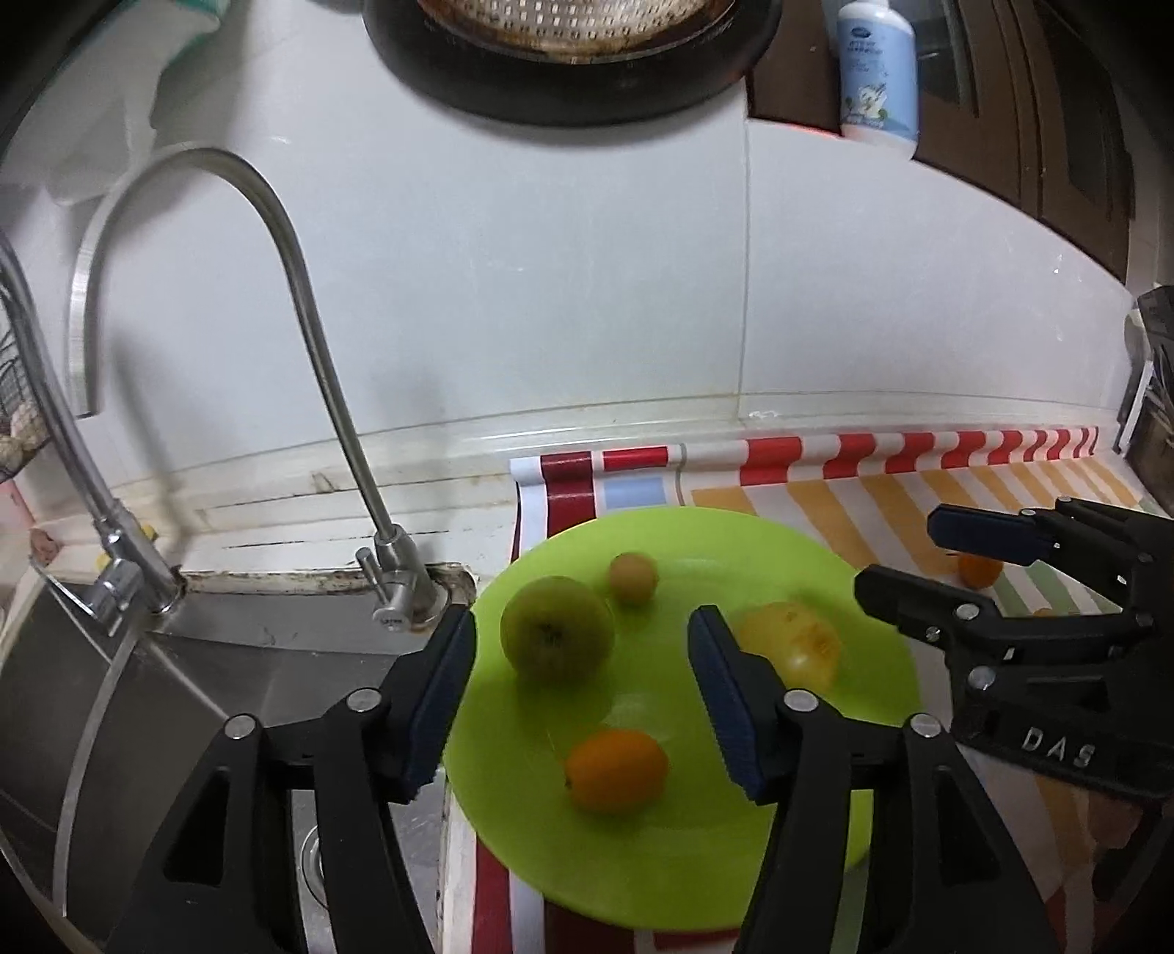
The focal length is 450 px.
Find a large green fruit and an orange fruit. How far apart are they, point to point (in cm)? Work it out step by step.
Large green fruit: pixel (556, 627), depth ≈ 17.9 cm
Orange fruit: pixel (617, 773), depth ≈ 13.7 cm
Gap in the image plane ≈ 4.9 cm
Depth gap = 17.9 − 13.7 = 4.2 cm
Distance = √(gap in the image plane² + depth gap²) = √(4.9² + 4.2²) = 6.5 cm
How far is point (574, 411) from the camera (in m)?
0.29
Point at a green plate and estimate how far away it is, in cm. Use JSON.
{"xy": [679, 866], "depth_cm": 12.1}
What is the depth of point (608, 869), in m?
0.12
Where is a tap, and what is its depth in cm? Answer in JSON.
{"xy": [397, 574], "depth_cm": 23.3}
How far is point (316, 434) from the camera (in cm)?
29.2
